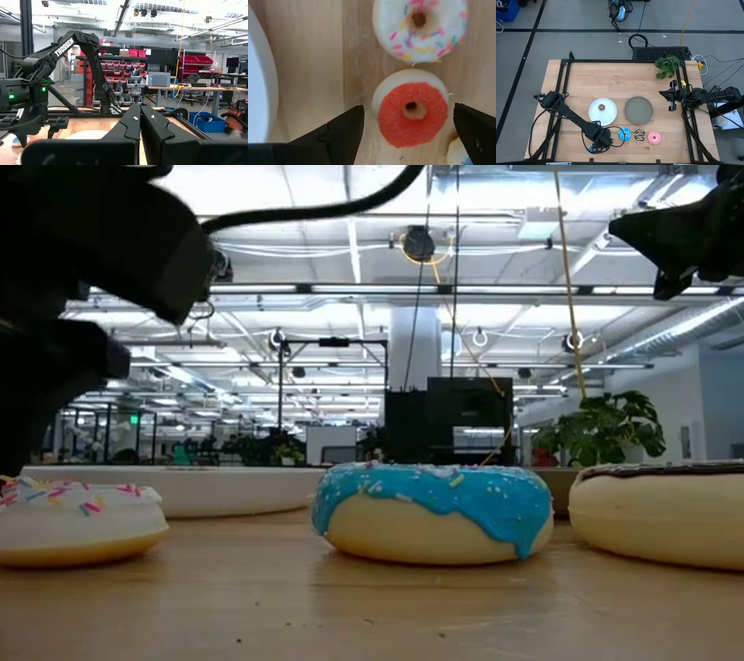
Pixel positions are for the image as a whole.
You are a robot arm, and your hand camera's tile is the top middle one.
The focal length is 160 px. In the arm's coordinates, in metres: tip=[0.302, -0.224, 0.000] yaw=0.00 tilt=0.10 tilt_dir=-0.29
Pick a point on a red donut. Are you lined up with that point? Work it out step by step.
Red donut: pixel (413, 114)
Going straight down, the gripper lands at: (407, 107)
Gap right in the picture: about 0.001 m
Gap up in the picture: about 0.002 m
Picture right, in the arm's axes = (cos(yaw), sin(yaw)) = (cos(0.00), sin(0.00)) = (1.000, 0.000)
Picture up, in the arm's axes = (-sin(yaw), cos(yaw)) = (0.000, 1.000)
Move = gap right * picture right + gap up * picture up = 0.001 * (1.000, 0.000) + 0.002 * (0.000, 1.000) = (0.001, 0.002) m
New position = tip + move = (0.302, -0.224) + (0.001, 0.002) = (0.303, -0.222) m
Distance to move = sqrt(0.001^2 + 0.002^2) = 0.002 m
Lined up (within 0.02 m)? 0.002 < 0.02, so yes
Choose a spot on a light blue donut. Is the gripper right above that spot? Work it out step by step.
Light blue donut: pixel (459, 153)
Going straight down, the gripper lands at: (407, 107)
Gap right in the picture: about 0.041 m
Gap up in the picture: about -0.039 m
Picture right, in the arm's axes = (cos(yaw), sin(yaw)) = (cos(0.00), sin(0.00)) = (1.000, 0.000)
Picture up, in the arm's axes = (-sin(yaw), cos(yaw)) = (0.000, 1.000)
Move = gap right * picture right + gap up * picture up = 0.041 * (1.000, 0.000) + (-0.039) * (0.000, 1.000) = (0.041, -0.039) m
New position = tip + move = (0.302, -0.224) + (0.041, -0.039) = (0.343, -0.263) m
Distance to move = sqrt(0.041^2 + (-0.039)^2) = 0.057 m
Lined up (within 0.02 m)? 0.057 >= 0.02, so no
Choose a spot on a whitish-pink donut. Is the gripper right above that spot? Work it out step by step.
Whitish-pink donut: pixel (419, 26)
Going straight down, the gripper lands at: (407, 107)
Gap right in the picture: about 0.004 m
Gap up in the picture: about 0.055 m
Picture right, in the arm's axes = (cos(yaw), sin(yaw)) = (cos(0.00), sin(0.00)) = (1.000, 0.000)
Picture up, in the arm's axes = (-sin(yaw), cos(yaw)) = (0.000, 1.000)
Move = gap right * picture right + gap up * picture up = 0.004 * (1.000, 0.000) + 0.055 * (0.000, 1.000) = (0.004, 0.055) m
New position = tip + move = (0.302, -0.224) + (0.004, 0.055) = (0.306, -0.169) m
Distance to move = sqrt(0.004^2 + 0.055^2) = 0.055 m
Lined up (within 0.02 m)? 0.055 >= 0.02, so no
